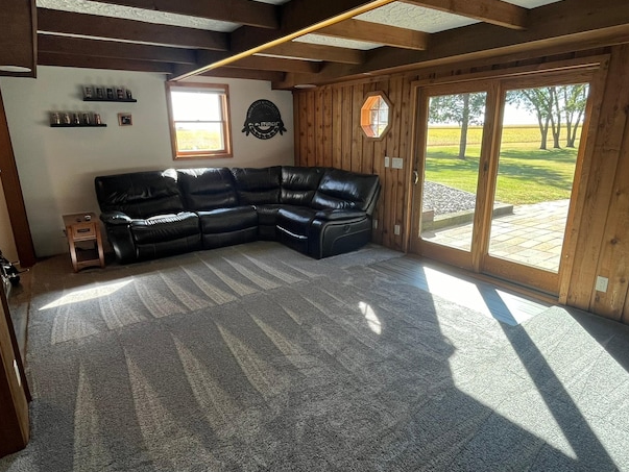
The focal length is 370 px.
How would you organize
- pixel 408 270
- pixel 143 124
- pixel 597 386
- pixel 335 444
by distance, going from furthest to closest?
pixel 143 124, pixel 408 270, pixel 597 386, pixel 335 444

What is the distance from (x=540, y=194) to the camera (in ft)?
11.3

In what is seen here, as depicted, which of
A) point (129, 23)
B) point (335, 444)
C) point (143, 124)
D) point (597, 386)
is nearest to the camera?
point (335, 444)

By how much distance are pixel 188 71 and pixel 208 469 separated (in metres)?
4.13

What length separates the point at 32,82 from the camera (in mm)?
4323

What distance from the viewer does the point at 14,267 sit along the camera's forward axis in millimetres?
3742

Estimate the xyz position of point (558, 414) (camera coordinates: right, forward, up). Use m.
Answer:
(1.31, 2.00, -0.96)

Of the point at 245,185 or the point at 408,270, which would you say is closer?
the point at 408,270

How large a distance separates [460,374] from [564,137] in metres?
2.26

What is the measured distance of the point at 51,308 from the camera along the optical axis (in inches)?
127

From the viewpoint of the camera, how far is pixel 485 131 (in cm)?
375

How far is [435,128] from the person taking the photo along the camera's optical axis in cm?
426

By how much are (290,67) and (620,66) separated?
324 cm

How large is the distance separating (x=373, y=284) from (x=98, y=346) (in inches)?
95.7

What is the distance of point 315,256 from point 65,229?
297cm

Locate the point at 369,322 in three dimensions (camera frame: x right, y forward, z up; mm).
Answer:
(441, 2961, -695)

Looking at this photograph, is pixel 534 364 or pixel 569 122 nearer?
pixel 534 364

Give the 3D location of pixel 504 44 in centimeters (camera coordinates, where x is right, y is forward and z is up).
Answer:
(149, 295, 150)

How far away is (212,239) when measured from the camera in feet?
15.9

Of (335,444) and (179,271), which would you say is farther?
(179,271)

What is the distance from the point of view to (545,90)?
328cm

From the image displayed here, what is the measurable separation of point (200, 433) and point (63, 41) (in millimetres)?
3677

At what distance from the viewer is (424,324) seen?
9.59 ft
